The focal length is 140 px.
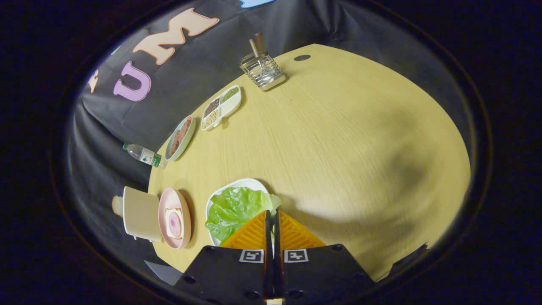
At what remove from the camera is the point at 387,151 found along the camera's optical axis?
0.426 feet

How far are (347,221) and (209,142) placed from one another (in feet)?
1.17

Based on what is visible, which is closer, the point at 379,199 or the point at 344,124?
the point at 379,199

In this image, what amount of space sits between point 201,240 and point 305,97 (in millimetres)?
401

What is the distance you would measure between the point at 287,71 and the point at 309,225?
41.6 centimetres

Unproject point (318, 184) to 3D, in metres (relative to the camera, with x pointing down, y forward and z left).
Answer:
(0.037, 0.159, -0.052)

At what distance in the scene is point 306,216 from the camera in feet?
0.48

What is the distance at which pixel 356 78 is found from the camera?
0.659 feet

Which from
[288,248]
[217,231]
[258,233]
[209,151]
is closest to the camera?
[288,248]

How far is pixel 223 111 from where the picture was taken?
0.35 m

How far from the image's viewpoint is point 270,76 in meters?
0.28

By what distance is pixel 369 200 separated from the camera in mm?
120

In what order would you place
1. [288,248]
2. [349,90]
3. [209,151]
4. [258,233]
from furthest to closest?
[209,151]
[349,90]
[258,233]
[288,248]

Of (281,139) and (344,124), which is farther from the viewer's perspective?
(281,139)

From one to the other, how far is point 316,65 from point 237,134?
0.30 meters

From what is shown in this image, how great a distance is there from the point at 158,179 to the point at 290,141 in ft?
2.12

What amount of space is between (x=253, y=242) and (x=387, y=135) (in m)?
0.20

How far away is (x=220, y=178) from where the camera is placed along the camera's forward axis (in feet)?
0.84

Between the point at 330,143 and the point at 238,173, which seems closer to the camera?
the point at 330,143

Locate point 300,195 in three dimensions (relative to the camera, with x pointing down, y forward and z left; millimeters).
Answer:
(53, 164, -32)

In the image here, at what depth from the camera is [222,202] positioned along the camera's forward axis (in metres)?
0.18

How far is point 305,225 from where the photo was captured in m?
0.14

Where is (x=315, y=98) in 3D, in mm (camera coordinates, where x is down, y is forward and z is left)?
(-128, 229, -75)
